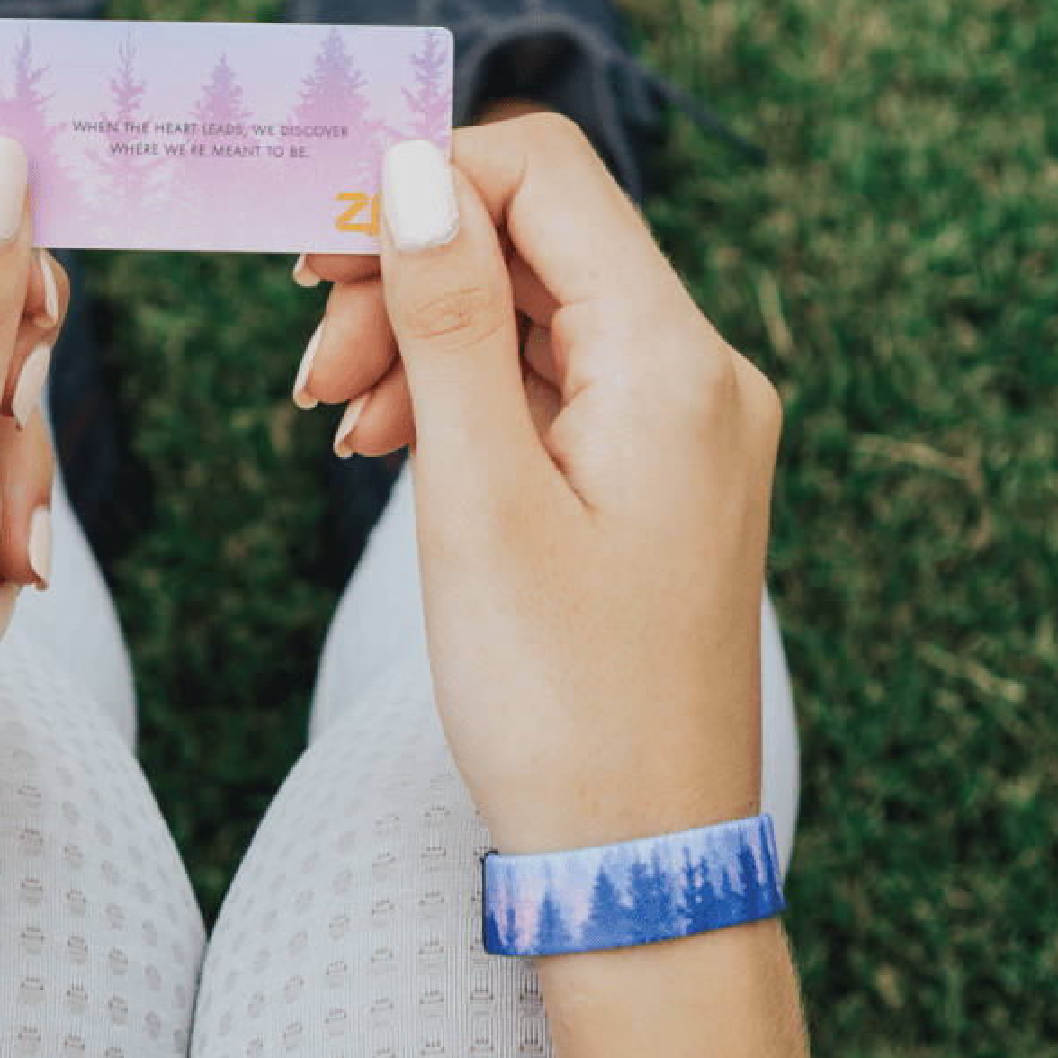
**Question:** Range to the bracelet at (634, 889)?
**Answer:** 35.8cm.

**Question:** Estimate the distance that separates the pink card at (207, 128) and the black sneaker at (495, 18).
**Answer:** 21.6cm.

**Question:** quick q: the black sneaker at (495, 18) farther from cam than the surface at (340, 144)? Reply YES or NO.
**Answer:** YES.

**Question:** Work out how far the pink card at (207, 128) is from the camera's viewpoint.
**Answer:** 38.4cm.

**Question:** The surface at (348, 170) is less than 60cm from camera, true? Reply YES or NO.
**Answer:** YES.

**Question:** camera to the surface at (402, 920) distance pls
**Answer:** 40.1cm.

